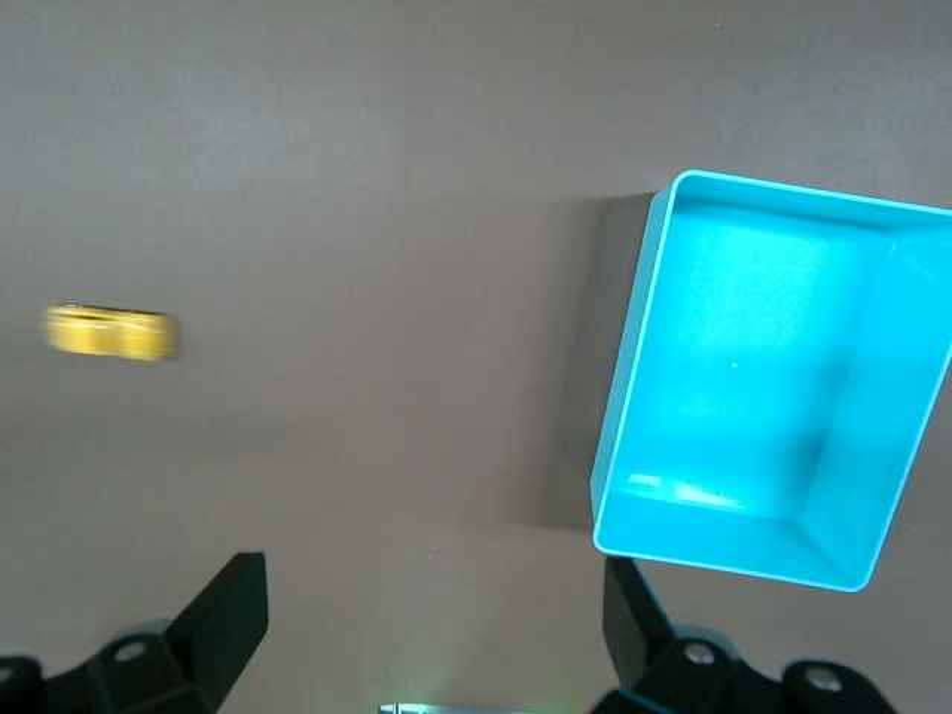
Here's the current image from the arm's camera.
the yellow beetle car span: 13.4cm.
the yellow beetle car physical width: 4.7cm.
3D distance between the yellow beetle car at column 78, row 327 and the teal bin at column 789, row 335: 68.9cm.
